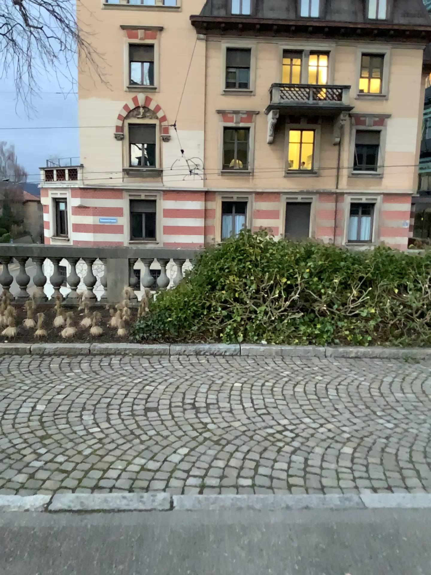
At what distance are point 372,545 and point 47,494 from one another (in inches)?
69.7

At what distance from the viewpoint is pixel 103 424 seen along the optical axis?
3750 millimetres

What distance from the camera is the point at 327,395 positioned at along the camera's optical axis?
175 inches

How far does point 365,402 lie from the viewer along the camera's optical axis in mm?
4316

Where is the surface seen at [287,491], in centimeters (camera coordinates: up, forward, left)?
(-125, 282, -43)

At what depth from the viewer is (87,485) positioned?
2881 mm

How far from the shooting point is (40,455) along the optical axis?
3.22 metres

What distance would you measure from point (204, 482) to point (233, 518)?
47 cm

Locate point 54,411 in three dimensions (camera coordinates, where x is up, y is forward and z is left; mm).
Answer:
(-1080, 3951, 1338)

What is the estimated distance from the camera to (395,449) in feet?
11.4

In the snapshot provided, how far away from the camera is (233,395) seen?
4.43 metres

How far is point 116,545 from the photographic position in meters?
2.22

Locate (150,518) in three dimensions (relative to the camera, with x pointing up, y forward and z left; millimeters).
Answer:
(-1224, 2447, 331)

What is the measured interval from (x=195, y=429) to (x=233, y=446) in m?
0.40

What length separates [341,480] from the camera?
303 centimetres
